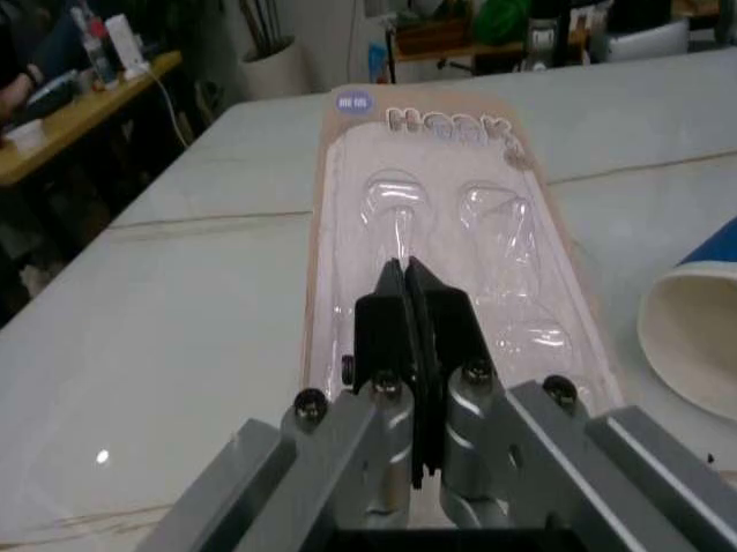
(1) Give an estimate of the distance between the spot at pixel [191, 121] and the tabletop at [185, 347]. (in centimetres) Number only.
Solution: 154.4
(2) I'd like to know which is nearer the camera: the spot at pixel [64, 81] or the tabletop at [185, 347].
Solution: tabletop at [185, 347]
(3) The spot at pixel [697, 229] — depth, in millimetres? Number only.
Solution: 355
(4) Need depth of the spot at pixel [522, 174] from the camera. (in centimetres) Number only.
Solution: 18.8
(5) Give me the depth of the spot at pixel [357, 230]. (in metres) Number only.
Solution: 0.174
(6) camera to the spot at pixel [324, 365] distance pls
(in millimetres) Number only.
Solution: 143
